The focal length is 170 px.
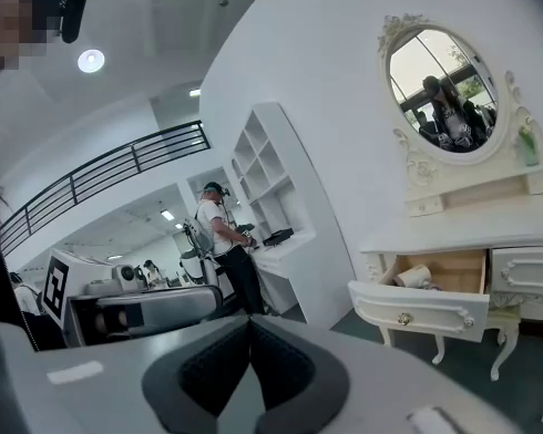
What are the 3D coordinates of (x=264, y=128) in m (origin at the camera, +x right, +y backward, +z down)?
(-0.044, -1.217, -0.675)

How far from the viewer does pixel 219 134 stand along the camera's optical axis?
2.69 m

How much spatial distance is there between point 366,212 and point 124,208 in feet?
13.18

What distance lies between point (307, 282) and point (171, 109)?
15.648ft

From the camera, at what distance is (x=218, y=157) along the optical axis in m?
3.31

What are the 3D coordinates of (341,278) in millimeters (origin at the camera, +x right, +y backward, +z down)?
(585, -1277, 492)

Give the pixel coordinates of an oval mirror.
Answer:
(444,71)

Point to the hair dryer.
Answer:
(412, 277)

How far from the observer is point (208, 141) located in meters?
3.33

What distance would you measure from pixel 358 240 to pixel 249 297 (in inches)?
45.79

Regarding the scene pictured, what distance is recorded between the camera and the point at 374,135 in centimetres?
81.5

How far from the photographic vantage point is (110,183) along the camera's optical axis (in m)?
2.51

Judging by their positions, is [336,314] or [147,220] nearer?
[336,314]

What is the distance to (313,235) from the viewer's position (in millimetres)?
1274

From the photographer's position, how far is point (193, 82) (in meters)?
3.44

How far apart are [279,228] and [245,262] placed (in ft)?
1.86

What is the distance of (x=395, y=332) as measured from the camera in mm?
644

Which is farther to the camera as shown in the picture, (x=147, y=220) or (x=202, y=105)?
(x=147, y=220)

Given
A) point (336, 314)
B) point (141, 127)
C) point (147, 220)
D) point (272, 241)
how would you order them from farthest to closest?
point (147, 220) > point (141, 127) > point (272, 241) > point (336, 314)
